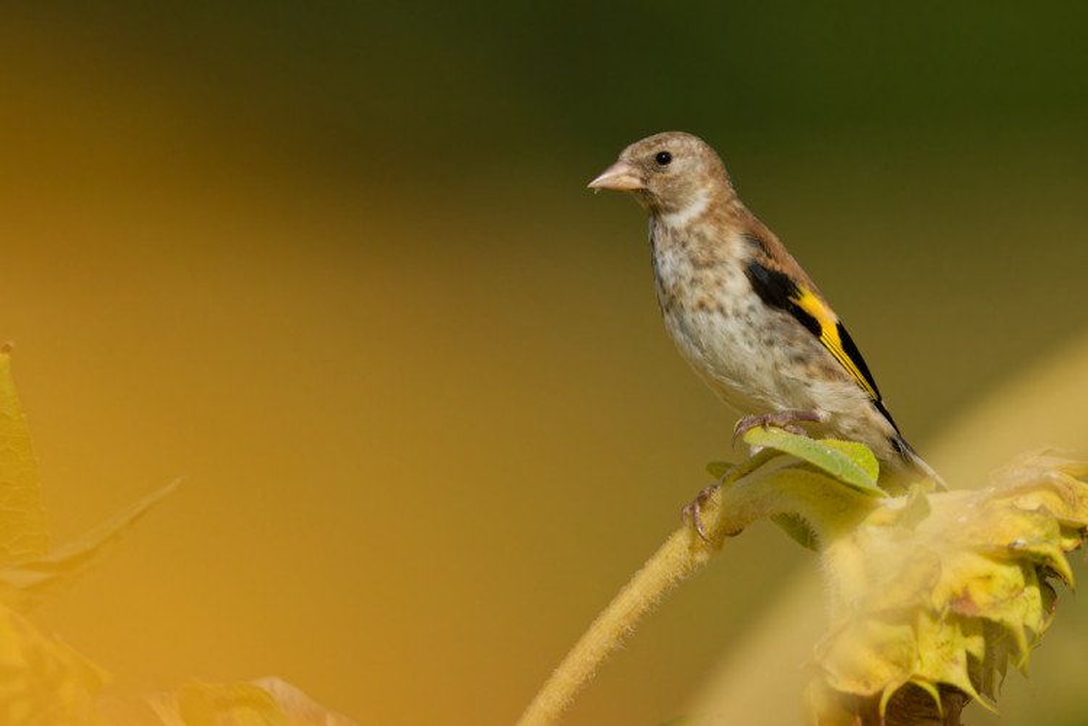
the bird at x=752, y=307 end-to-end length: 4.4 inches
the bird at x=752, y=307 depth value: 15.6 inches
